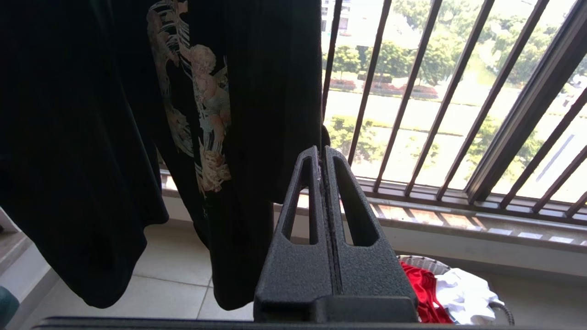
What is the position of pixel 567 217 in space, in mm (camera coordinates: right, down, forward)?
(1039, 195, 1137)

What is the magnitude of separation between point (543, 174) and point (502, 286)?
1.642 ft

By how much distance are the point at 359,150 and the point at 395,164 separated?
15.9cm

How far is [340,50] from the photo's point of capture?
89.2 centimetres

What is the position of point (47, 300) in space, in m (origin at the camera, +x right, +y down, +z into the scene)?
(-0.904, 0.497, 1.108)

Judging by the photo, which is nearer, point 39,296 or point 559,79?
point 559,79

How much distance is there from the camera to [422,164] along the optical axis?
3.563 ft

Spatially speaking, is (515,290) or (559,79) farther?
(515,290)

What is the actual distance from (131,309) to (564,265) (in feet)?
5.554

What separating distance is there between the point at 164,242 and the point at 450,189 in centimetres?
121.7

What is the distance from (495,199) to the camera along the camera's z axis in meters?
1.186

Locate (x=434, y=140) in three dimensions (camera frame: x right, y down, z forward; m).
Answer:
(0.500, -0.091, 1.064)

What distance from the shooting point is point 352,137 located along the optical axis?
41.64 inches

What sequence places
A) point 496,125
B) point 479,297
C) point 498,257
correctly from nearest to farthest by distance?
point 479,297
point 496,125
point 498,257

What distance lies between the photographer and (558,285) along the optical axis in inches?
50.31

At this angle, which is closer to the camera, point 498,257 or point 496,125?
point 496,125

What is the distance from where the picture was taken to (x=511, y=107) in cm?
96.1

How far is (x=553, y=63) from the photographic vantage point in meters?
0.851

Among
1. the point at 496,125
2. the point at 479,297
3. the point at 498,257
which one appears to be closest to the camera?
the point at 479,297

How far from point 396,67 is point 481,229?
0.711 m

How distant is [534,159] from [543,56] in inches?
13.99

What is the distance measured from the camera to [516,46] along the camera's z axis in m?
0.831

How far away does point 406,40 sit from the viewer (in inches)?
33.40
